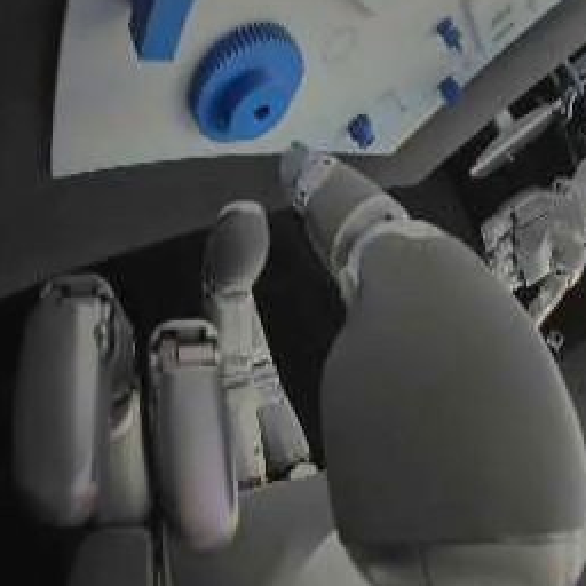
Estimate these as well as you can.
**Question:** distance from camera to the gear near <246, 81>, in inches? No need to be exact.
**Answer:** Maybe 5 in.

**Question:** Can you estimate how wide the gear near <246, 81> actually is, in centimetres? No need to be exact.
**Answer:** Probably around 6 cm.

